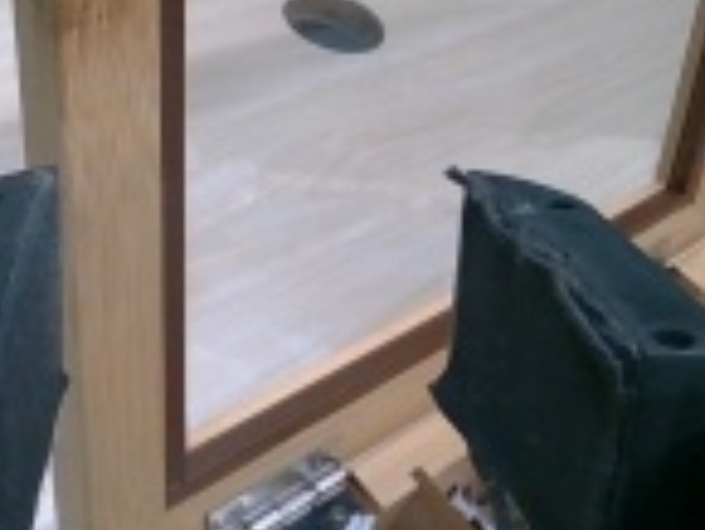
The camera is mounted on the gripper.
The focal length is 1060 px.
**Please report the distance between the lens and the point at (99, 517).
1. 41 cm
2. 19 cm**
2

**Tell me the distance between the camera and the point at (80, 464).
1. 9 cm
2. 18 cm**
2

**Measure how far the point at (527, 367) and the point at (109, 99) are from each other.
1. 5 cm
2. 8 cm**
2

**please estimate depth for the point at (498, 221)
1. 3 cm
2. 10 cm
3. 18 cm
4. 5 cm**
2

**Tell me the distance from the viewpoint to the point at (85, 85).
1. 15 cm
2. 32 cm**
1

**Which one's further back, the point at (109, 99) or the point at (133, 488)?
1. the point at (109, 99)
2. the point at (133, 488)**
2

